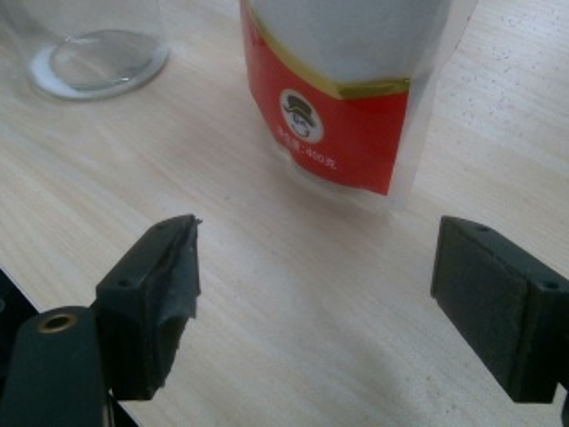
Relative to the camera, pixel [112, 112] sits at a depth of 8 inches.
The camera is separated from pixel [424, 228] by 6 inches.
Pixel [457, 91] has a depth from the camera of 8 inches.
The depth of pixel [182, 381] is 5 inches.
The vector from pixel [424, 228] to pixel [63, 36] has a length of 9 inches.
